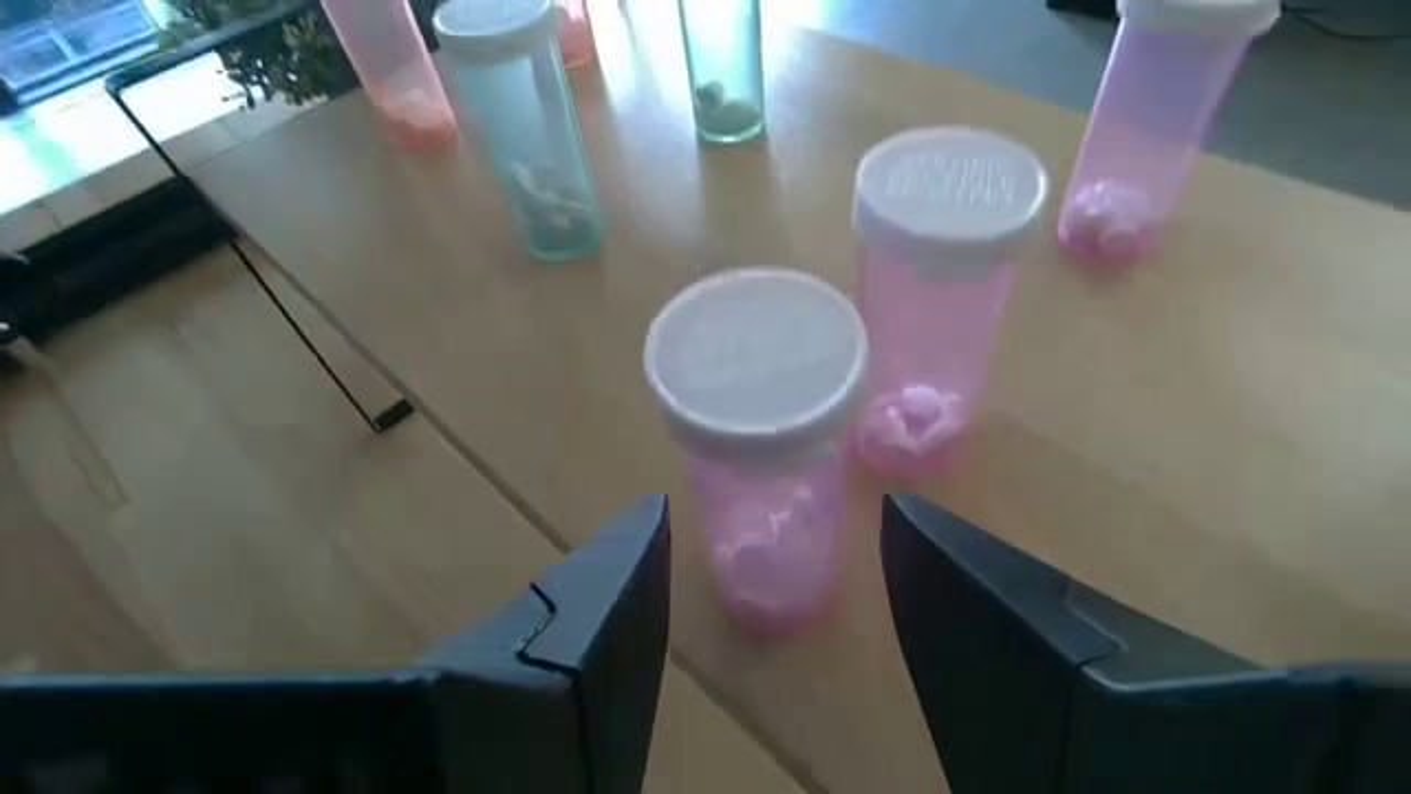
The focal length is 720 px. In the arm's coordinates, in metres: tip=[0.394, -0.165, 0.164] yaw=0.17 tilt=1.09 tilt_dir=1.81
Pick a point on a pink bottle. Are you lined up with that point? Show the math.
Pink bottle: at (757, 442)
Where the gripper would land if lowered straight down: (789, 517)
Gap right in the image ≈ -0.002 m
Gap up in the image ≈ -0.011 m (measured parallel to the ground, though from here the point appears above the landing spot)
Image right, in the arm's axes = (cos(yaw), sin(yaw)) = (cos(0.17), sin(0.17)) = (0.986, 0.169)
Image up, in the arm's axes = (-sin(yaw), cos(yaw)) = (-0.169, 0.986)
Move = gap right * image right + gap up * image up = -0.002 * (0.986, 0.169) + (-0.011) * (-0.169, 0.986) = (0.000, -0.011) m
Goal = tip + move = (0.394, -0.165) + (0.000, -0.011) = (0.394, -0.176) m
Distance to move = sqrt(0.000^2 + (-0.011)^2) = 0.011 m
Lined up (within 0.02 m)? 0.011 < 0.02, so yes
